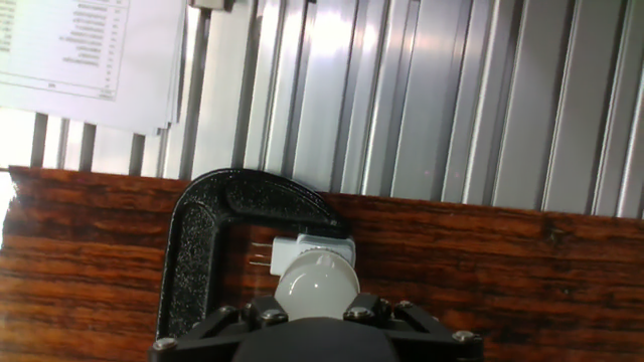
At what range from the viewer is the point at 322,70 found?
13.98 inches

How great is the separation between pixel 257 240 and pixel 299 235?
0.039 meters

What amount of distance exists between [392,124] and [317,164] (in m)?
0.067

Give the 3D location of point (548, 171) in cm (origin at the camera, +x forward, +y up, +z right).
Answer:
(35.5, 0.4, 17.4)

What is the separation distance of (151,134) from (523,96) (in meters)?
0.292

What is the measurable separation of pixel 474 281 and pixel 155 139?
0.903 feet

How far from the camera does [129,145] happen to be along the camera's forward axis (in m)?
0.361

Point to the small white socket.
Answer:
(288,254)

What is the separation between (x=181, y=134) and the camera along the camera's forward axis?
1.181ft

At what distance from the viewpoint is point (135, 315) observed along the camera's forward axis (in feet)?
1.203

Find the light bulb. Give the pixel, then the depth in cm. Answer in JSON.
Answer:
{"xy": [316, 285], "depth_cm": 23.3}

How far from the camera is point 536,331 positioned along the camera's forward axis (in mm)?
359

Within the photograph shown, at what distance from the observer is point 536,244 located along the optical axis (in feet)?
1.167

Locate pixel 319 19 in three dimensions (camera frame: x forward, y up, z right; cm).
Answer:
(35.3, 12.2, -0.4)

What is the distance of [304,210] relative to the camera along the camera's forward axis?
0.342 meters

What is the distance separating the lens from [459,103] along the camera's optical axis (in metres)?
0.354
